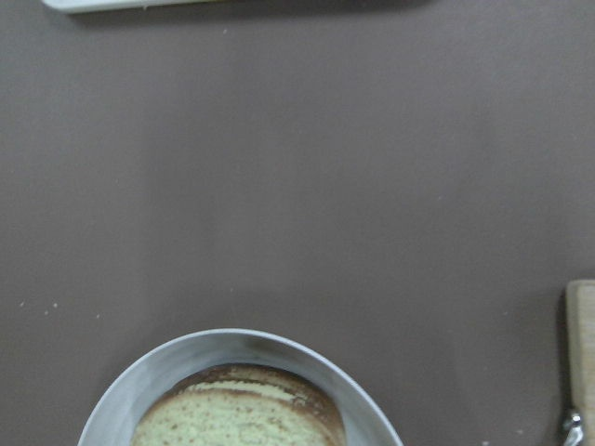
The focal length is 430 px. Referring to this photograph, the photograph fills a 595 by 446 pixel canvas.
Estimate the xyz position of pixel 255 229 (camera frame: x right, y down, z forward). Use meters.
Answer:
(-0.027, 0.005, 0.267)

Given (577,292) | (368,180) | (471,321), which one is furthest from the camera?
(368,180)

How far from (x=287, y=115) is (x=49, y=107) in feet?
0.602

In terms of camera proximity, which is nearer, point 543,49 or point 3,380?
point 543,49

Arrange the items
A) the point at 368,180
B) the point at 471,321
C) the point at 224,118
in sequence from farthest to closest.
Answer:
the point at 224,118 → the point at 368,180 → the point at 471,321

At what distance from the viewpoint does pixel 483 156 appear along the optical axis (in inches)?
9.40

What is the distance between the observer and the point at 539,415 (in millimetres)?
217

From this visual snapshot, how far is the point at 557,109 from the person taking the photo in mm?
232

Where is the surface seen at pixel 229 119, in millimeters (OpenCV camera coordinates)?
(-45, -67, 280)

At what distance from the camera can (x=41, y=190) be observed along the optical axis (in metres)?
0.310

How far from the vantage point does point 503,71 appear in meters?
0.242

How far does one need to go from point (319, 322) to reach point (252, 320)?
41 millimetres

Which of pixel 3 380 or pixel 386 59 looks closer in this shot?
pixel 386 59

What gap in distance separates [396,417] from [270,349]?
0.255 feet

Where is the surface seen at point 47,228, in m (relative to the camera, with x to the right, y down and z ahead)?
(-0.178, 0.005, 0.304)

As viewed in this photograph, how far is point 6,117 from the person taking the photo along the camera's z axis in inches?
12.82

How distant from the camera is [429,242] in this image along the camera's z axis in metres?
0.241

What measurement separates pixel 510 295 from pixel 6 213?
34.1 cm

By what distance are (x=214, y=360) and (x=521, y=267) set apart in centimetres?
17.8

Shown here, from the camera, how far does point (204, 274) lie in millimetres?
271

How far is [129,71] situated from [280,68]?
11.1cm

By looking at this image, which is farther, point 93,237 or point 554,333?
point 93,237

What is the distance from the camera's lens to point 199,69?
289 mm
